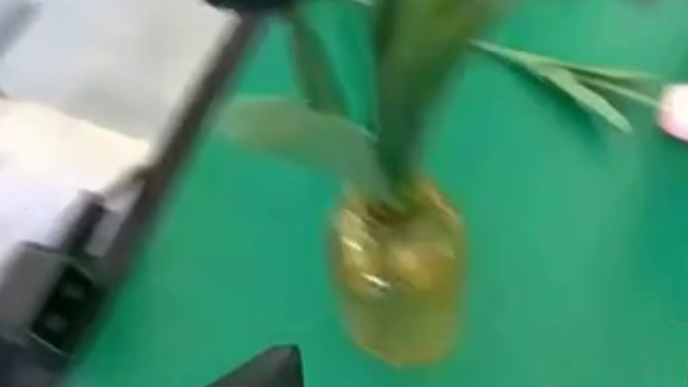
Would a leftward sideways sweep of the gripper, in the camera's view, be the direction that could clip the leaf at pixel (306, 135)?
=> Yes.
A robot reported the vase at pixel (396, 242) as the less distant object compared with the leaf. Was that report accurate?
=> No.
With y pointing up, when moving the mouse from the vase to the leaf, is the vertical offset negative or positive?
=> Positive.
